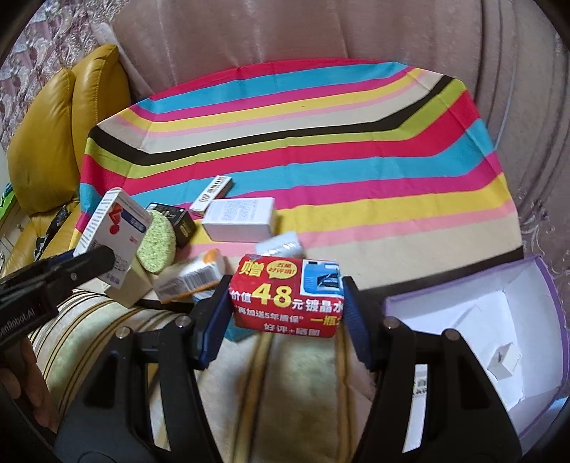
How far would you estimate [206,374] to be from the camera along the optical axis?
0.12 metres

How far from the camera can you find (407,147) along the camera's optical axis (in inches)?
14.49

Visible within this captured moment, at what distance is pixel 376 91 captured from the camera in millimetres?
475

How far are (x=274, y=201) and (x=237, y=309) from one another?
167 mm

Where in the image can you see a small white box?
[503,360]

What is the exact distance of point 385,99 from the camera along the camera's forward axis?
450mm

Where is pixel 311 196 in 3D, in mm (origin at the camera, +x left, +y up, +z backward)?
(-32, 35, -300)

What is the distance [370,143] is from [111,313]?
50.0cm

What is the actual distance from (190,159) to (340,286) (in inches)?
17.48

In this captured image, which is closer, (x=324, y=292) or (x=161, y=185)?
(x=324, y=292)

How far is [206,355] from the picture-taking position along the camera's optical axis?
62 millimetres

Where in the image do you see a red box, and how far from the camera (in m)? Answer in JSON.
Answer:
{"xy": [285, 295], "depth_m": 0.096}

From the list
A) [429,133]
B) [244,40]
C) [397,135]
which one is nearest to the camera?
[429,133]

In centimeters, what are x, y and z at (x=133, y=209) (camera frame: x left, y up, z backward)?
(11.0, 0.9, -12.8)

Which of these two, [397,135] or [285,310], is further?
[397,135]

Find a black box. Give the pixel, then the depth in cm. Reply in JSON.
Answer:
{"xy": [185, 222], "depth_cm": 26.0}

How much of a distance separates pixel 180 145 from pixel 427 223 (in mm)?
548

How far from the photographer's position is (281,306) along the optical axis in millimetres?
94

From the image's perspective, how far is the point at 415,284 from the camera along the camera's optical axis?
19.3cm

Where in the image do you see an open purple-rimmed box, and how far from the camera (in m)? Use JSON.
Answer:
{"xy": [463, 280], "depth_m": 0.177}

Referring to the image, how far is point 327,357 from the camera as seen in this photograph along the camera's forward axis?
0.468ft
